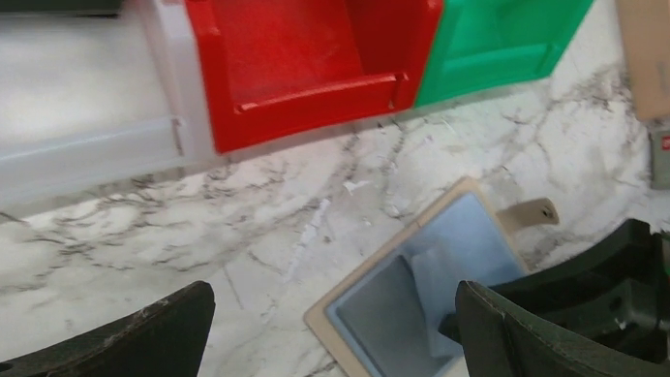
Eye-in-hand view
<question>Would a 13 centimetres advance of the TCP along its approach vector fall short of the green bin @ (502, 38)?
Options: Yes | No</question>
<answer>Yes</answer>
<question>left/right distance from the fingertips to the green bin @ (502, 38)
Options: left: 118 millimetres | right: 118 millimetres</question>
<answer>right: 118 millimetres</answer>
